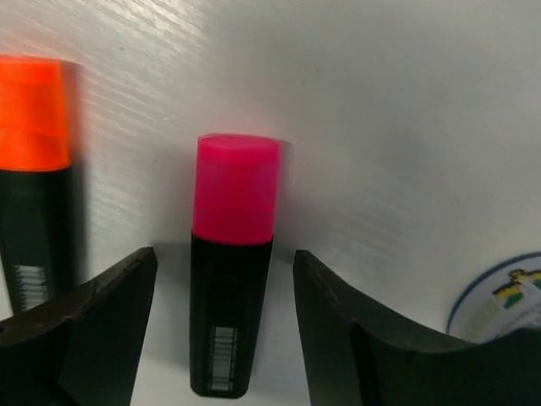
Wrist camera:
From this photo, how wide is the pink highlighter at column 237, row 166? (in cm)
2.5 centimeters
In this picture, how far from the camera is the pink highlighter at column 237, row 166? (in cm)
12.2 centimeters
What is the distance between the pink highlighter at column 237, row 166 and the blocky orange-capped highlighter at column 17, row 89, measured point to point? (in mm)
66 millimeters
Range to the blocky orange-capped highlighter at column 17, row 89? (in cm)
11.5 centimeters
